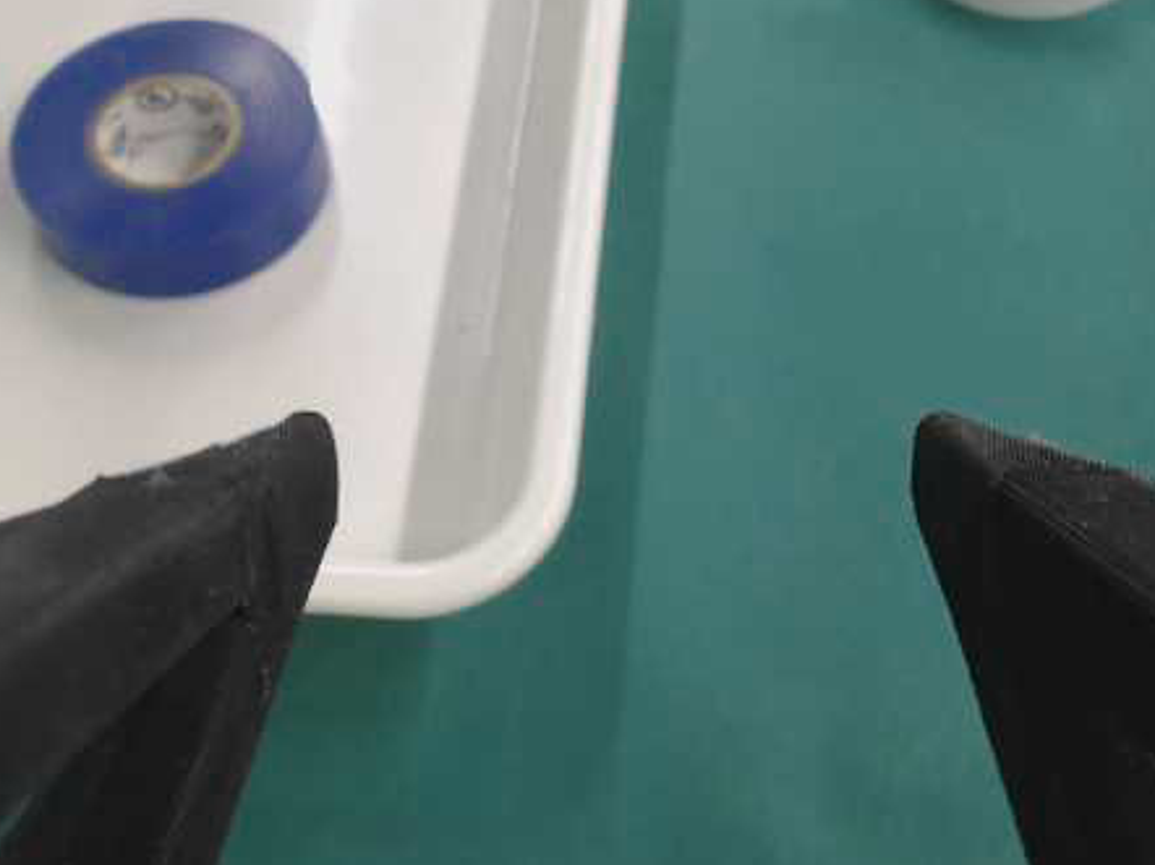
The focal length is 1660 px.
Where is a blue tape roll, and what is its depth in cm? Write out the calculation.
Location: (171, 168)
Endpoints: (29, 206), (314, 111)
Size in pixels = sqrt((314 - 29)^2 + (206 - 111)^2) = 300 px
Actual size ≈ 7.2 cm
Depth = focal length * actual size / size in pixels = 1660 * 7.2 / 300 = 39.8 cm
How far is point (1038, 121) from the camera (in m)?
0.434
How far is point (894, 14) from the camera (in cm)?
45.6
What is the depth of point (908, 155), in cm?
42.9
